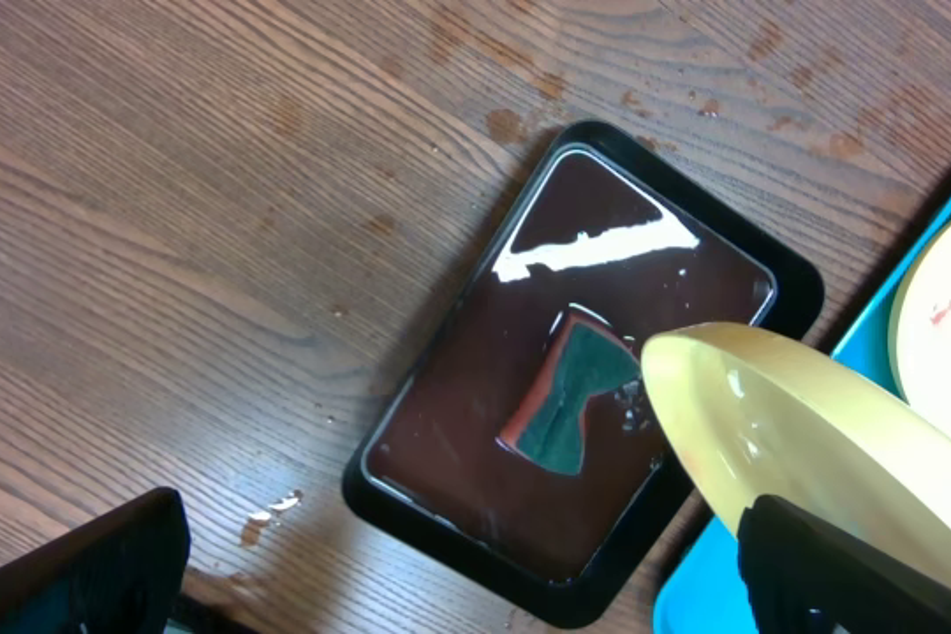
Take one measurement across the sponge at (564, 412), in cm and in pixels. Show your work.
Real span ≈ 9.9 cm
Edges: (537, 464), (609, 331)
Span in pixels = √((609 − 537)² + (464 − 331)²) = 151 px
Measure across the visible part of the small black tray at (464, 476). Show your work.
Real span ≈ 28.7 cm
Edges: (464, 575), (707, 193)
Span in pixels = √((707 − 464)² + (575 − 193)²) = 453 px
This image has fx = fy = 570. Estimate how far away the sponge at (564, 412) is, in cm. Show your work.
Distance = focal length × real span ÷ span in pixels = 570 × 9.9 ÷ 151 = 37.4 cm
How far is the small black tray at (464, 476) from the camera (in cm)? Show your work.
Distance = focal length × real span ÷ span in pixels = 570 × 28.7 ÷ 453 = 36.1 cm
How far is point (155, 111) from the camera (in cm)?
34.0
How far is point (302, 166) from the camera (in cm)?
34.7
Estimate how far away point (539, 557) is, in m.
0.387
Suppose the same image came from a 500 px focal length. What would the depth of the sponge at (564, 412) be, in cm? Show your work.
Distance = focal length × real span ÷ span in pixels = 500 × 9.9 ÷ 151 = 32.8 cm
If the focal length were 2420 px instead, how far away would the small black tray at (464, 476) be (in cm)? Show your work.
Distance = focal length × real span ÷ span in pixels = 2420 × 28.7 ÷ 453 = 153.3 cm
